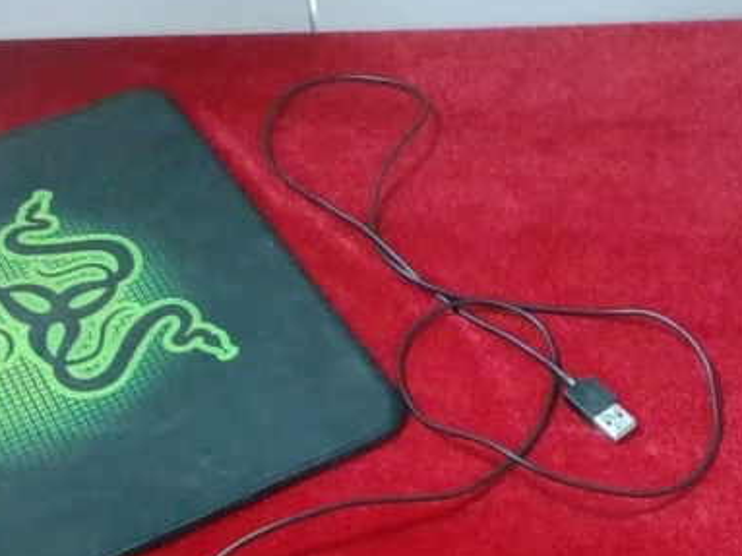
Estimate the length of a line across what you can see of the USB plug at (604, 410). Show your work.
Real span ≈ 3.1 cm
Opposite edges: (572, 384), (630, 432)
Span in pixels = √((630 - 572)² + (432 - 384)²) = 75 px
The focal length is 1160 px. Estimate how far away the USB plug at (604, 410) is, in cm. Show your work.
Depth = focal length · real span / span in pixels = 1160 · 3.1 / 75 = 47.9 cm
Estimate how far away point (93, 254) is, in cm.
53.6
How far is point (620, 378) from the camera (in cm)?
47.6
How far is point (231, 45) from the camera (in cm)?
64.9
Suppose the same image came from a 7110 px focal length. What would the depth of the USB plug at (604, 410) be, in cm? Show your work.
Depth = focal length · real span / span in pixels = 7110 · 3.1 / 75 = 293.9 cm
